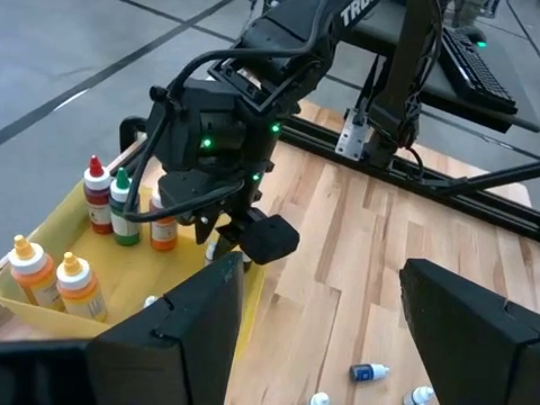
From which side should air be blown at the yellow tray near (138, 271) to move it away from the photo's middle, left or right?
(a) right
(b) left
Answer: a
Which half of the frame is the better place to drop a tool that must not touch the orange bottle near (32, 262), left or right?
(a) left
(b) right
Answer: b
